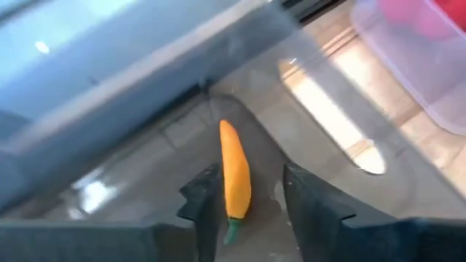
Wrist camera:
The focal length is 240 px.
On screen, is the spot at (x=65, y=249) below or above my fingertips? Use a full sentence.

In the picture, the spot at (x=65, y=249) is below the fingertips.

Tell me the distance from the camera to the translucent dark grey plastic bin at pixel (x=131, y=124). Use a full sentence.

Along the camera's viewing axis, the translucent dark grey plastic bin is 0.141 metres out.

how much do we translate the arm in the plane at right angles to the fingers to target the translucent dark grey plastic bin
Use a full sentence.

The in-plane displacement between the gripper axis and the translucent dark grey plastic bin amounts to 0.072 metres to the left and 0.012 metres up.

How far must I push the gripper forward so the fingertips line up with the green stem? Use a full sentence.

The gripper's remaining advance to be level with the green stem is 0.011 metres.

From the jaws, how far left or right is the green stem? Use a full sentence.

With respect to the gripper tips, the lateral displacement of the green stem is 0.011 metres to the left.

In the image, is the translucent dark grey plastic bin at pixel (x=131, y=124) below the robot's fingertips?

No.

